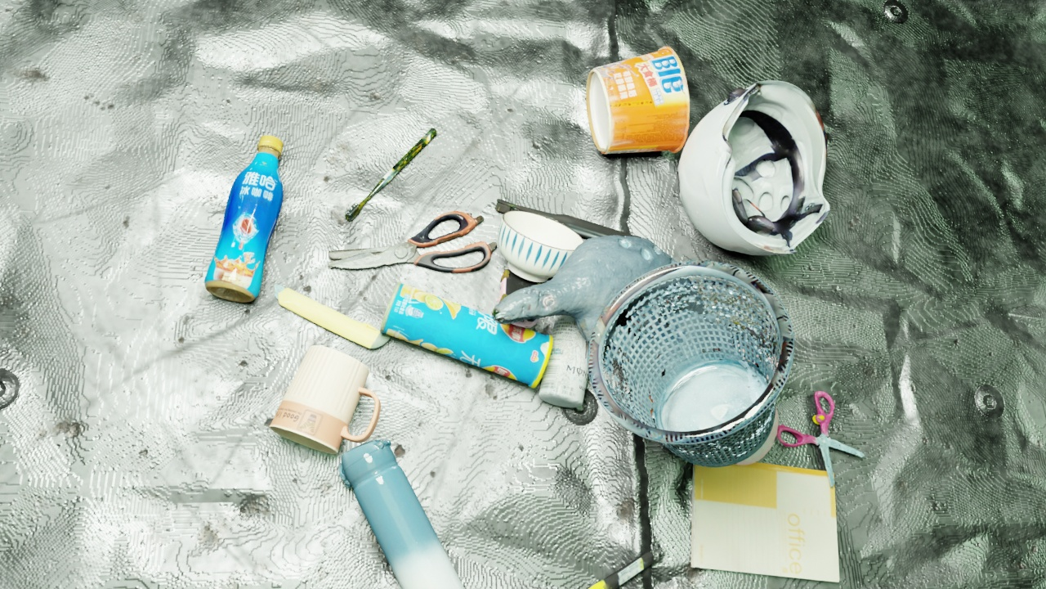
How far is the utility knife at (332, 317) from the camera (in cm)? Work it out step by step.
Edges: (275, 294), (385, 343)
True size parallel to the image plane: about 15.3 cm
Apparent size = sqrt((385 - 275)^2 + (343 - 294)^2) = 120 px
Focal length: about 750 px
Depth = focal length * true size / apparent size = 750 * 15.3 / 120 = 95.6 cm
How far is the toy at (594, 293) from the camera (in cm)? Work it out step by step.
Edges: (494, 315), (673, 261)
True size parallel to the image plane: about 24.0 cm
Apparent size = sqrt((673 - 494)^2 + (315 - 261)^2) = 187 px
Depth = focal length * true size / apparent size = 750 * 24.0 / 187 = 96.3 cm
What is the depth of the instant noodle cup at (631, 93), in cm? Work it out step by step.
Edges: (662, 47), (662, 151)
True size parallel to the image plane: about 15.0 cm
Apparent size = 151 - 47 = 104 px
Depth = focal length * true size / apparent size = 750 * 15.0 / 104 = 108.2 cm
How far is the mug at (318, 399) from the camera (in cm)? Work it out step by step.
Edges: (355, 359), (310, 448)
True size parallel to the image plane: about 11.8 cm
Apparent size = sqrt((355 - 310)^2 + (448 - 359)^2) = 100 px
Depth = focal length * true size / apparent size = 750 * 11.8 / 100 = 88.5 cm
